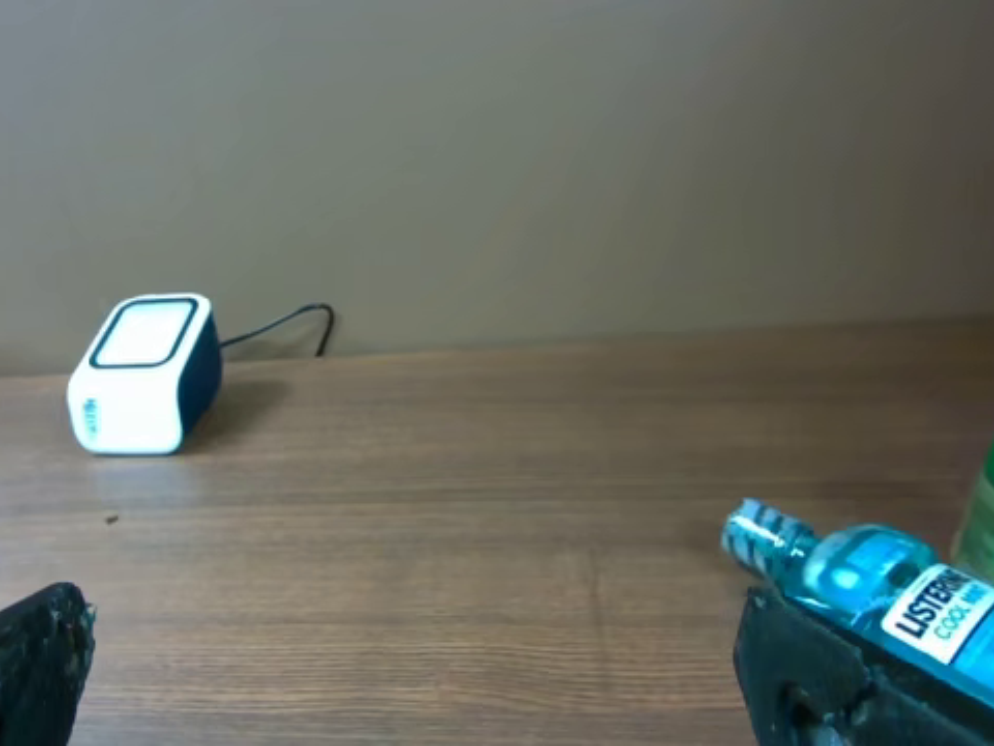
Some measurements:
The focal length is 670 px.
The scanner seen at [141, 374] lies roughly 44 centimetres from the fingertips.
The separation between the fingertips and the mouthwash bottle seen at [887, 591] measures 27 centimetres.
